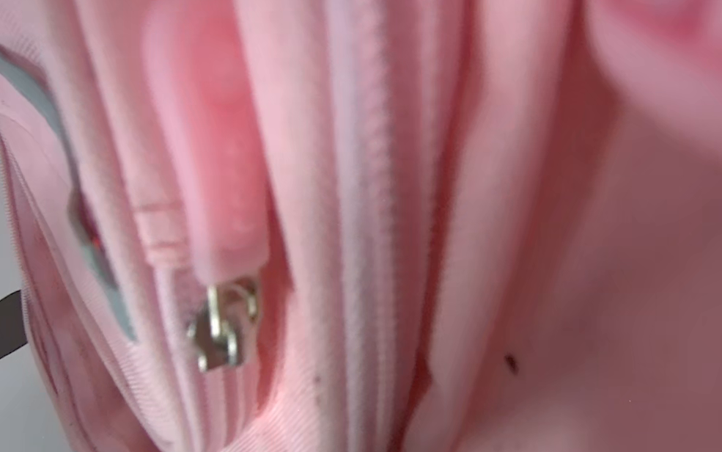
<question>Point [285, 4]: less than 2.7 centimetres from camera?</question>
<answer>No.</answer>
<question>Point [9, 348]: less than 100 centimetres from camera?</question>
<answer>Yes.</answer>
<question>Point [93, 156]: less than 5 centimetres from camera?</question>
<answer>No.</answer>
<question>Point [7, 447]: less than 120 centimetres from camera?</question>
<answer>Yes.</answer>
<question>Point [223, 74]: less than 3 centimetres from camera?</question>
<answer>No.</answer>
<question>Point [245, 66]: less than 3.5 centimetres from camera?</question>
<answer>No.</answer>
